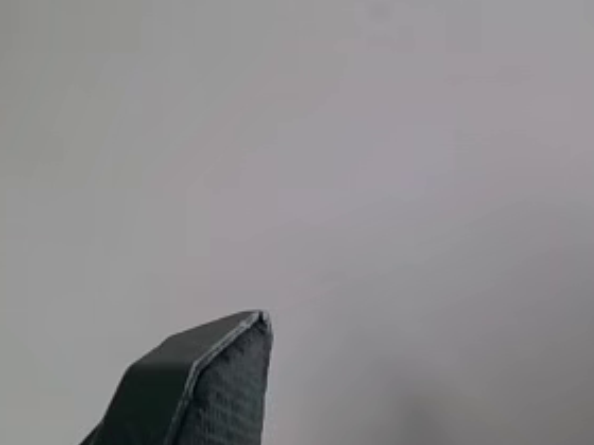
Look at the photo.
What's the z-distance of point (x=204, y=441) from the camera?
0.07 m
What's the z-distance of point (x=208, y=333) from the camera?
0.09 m
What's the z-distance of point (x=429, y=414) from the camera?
0.14 m
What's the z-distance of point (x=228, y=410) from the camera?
0.08 m
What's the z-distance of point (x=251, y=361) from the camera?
0.09 m
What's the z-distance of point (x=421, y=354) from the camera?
0.14 m
